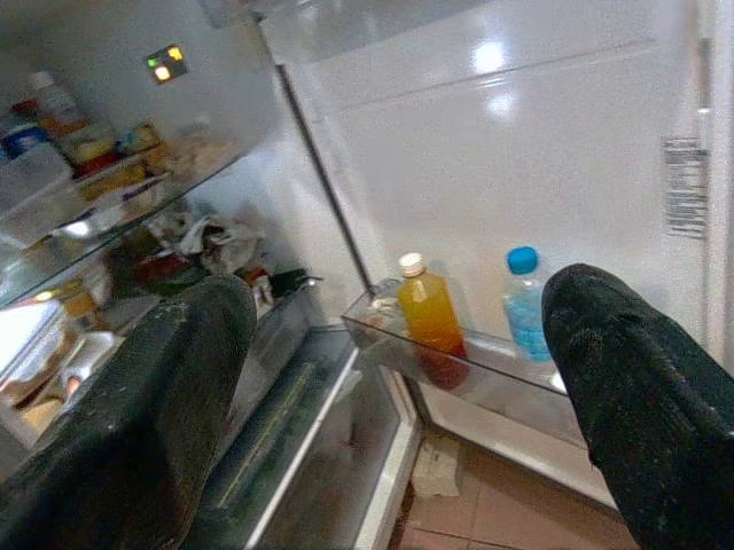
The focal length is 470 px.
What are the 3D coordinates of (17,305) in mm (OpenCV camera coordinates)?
(-420, 39, 559)

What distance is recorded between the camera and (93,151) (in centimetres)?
79.7

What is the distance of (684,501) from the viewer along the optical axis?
0.061 m

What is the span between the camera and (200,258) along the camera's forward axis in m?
0.779

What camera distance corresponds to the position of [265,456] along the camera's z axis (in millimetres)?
704

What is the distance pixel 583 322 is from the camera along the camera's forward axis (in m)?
0.085

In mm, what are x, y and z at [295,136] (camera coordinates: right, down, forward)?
(-108, -204, 698)

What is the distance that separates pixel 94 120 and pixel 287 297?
47.3 centimetres

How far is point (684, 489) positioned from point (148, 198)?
640 millimetres

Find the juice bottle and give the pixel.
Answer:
(427,321)

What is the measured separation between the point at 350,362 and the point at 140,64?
59.4cm

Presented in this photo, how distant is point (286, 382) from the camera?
830 millimetres

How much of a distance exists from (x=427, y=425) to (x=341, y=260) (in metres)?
0.423

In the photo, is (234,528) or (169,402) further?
(234,528)

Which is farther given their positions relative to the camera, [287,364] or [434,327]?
[287,364]

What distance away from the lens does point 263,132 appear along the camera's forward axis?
717mm

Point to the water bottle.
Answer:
(526, 304)

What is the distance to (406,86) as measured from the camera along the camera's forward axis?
22.25 inches

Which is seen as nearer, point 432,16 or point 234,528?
point 432,16
